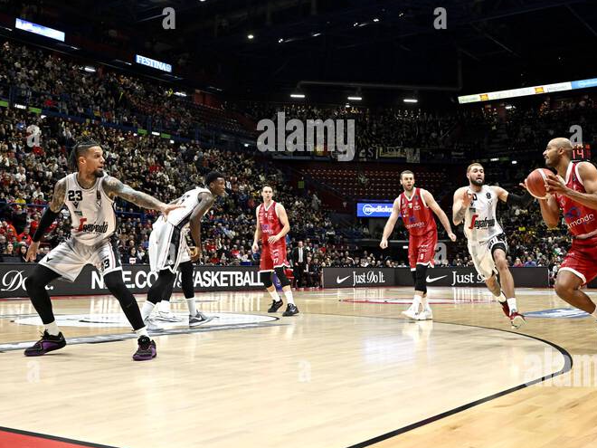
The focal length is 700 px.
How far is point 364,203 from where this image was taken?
120 ft

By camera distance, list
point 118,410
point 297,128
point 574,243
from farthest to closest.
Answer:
point 297,128, point 574,243, point 118,410

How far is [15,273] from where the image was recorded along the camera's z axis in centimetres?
1546

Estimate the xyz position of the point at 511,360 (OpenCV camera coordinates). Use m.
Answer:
(1.74, 1.10, 5.75)

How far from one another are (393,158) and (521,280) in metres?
14.8

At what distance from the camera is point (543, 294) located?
18434mm

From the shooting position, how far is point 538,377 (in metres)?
4.81

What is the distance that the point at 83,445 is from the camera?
2972 mm

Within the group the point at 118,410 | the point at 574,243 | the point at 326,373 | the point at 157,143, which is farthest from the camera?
the point at 157,143

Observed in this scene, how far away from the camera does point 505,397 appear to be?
4.12 m

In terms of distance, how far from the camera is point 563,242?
2973 cm

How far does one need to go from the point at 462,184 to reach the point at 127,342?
3128cm

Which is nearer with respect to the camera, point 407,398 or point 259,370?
point 407,398

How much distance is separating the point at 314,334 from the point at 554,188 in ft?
12.1

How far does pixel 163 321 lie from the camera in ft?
30.9

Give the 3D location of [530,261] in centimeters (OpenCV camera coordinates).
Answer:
(948, 149, 2857)

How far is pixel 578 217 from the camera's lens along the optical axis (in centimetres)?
612

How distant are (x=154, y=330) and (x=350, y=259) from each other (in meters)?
24.1

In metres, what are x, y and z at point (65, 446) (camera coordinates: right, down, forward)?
(-0.95, 0.91, 2.94)

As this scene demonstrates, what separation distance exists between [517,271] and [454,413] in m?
21.0

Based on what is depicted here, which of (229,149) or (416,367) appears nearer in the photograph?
(416,367)

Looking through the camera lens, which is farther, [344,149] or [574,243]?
[344,149]

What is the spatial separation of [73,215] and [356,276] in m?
18.6
